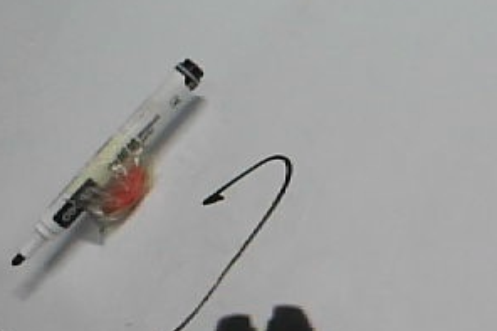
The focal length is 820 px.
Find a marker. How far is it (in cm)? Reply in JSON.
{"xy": [151, 116], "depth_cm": 42.4}
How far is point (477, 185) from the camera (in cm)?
32.8
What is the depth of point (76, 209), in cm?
42.0
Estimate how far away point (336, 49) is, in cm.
41.2
